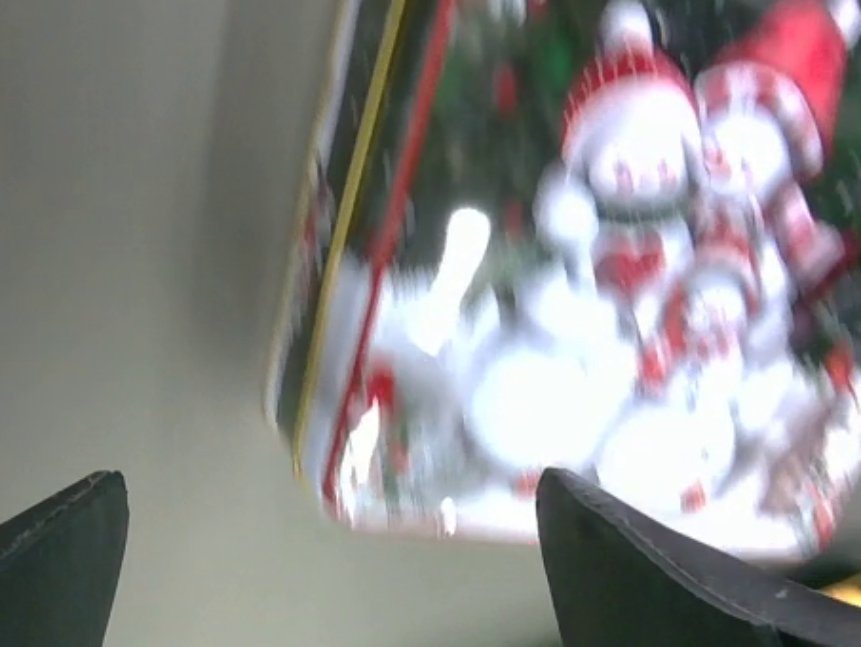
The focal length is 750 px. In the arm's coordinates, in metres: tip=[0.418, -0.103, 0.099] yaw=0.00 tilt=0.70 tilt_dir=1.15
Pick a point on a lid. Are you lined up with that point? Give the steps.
Lid: pixel (601, 316)
Going straight down, the gripper lands at: (291, 446)
Error right in the picture ≈ 0.072 m
Error up in the picture ≈ 0.029 m
Picture right, in the arm's axes = (cos(yaw), sin(yaw)) = (cos(0.00), sin(0.00)) = (1.000, 0.000)
Picture up, in the arm's axes = (-sin(yaw), cos(yaw)) = (0.000, 1.000)
Move = error right · picture right + error up · picture up = 0.072 · (1.000, 0.000) + 0.029 · (0.000, 1.000) = (0.072, 0.029) m
Goal = tip + move = (0.418, -0.103) + (0.072, 0.029) = (0.490, -0.074) m
Length of the move = √(0.072² + 0.029²) = 0.078 m
Lined up (within 0.02 m)? 0.078 ≥ 0.02, so no
